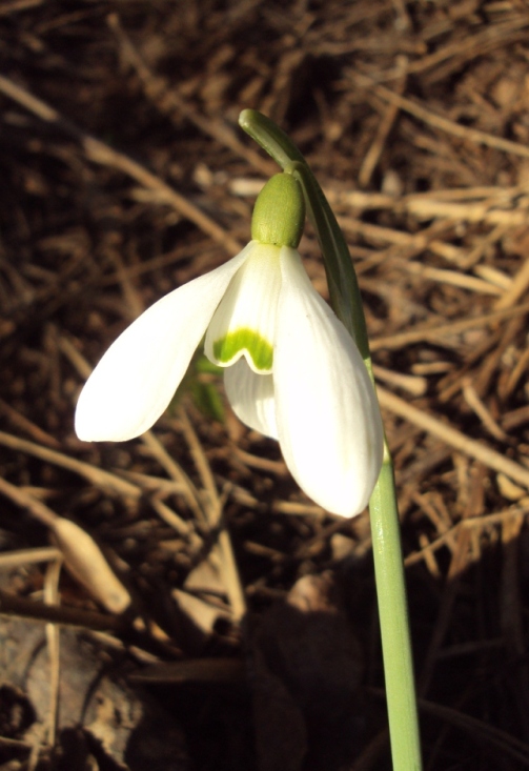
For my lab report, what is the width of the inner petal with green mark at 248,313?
0.2 inches or so.
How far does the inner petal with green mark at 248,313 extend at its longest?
Around 0.4 inches, longest side.
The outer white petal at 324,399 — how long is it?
Probably 0.8 inches.
